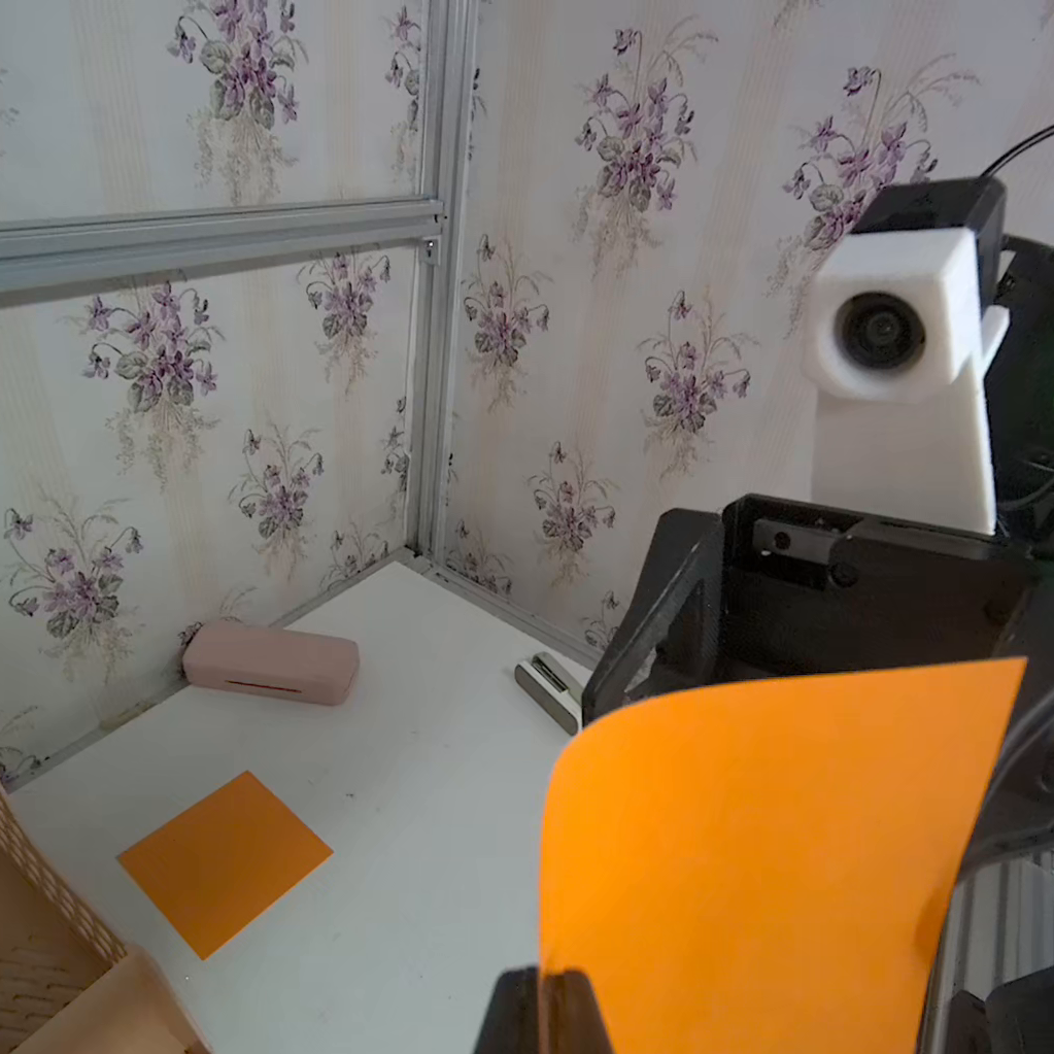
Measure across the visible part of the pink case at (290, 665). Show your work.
Physical size ~ 17.0 cm
Edges: (186, 649), (355, 675)
Size in pixels = sqrt((355 - 186)**2 + (675 - 649)**2) = 171 px
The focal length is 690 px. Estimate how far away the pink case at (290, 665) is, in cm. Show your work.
Depth = focal length * physical size / size in pixels = 690 * 17.0 / 171 = 68.6 cm
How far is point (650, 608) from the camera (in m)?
0.196
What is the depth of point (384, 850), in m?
0.596
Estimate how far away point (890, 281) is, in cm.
15.3
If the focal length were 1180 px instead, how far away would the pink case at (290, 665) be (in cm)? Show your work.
Depth = focal length * physical size / size in pixels = 1180 * 17.0 / 171 = 117.3 cm
